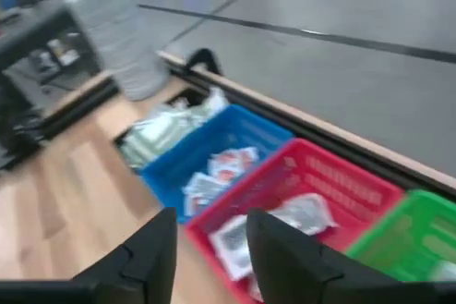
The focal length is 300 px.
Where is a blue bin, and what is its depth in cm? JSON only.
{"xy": [237, 129], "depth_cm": 40.3}
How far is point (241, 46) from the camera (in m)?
2.481
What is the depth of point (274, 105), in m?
0.424
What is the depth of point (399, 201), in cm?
22.6
